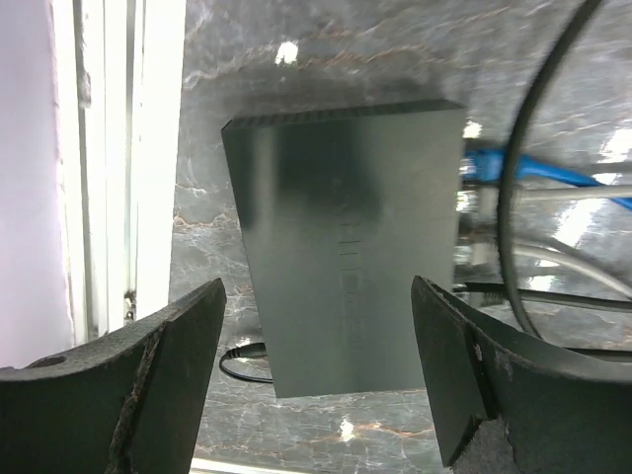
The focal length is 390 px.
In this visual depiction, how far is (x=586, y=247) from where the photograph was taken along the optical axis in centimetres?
21.2

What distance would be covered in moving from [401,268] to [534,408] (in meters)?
0.125

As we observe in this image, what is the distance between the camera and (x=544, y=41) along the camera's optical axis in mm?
164

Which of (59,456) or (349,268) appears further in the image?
(349,268)

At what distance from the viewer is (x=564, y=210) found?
0.202 m

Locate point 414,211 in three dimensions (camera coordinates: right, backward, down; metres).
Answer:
(0.041, -0.174, -0.012)

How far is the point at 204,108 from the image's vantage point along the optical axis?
0.176m

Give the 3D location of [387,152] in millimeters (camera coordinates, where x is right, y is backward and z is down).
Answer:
(27, -160, -36)

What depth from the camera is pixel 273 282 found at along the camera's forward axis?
19.2 cm

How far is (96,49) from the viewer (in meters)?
0.171

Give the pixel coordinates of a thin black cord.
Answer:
(553, 297)

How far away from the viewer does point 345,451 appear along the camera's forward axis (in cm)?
29.6

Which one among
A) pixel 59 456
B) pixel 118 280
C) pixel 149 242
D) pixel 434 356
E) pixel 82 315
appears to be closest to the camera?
pixel 59 456

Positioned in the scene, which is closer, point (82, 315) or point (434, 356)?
point (434, 356)

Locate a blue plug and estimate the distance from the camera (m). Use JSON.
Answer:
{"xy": [489, 163], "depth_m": 0.187}

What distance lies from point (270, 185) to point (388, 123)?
55 millimetres

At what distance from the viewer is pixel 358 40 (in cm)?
16.4

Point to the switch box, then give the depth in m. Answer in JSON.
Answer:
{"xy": [351, 248], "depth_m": 0.182}

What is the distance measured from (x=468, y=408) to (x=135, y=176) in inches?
7.11

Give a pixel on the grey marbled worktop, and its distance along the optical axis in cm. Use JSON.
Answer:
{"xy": [326, 50], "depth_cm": 16.5}

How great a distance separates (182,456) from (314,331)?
0.108m
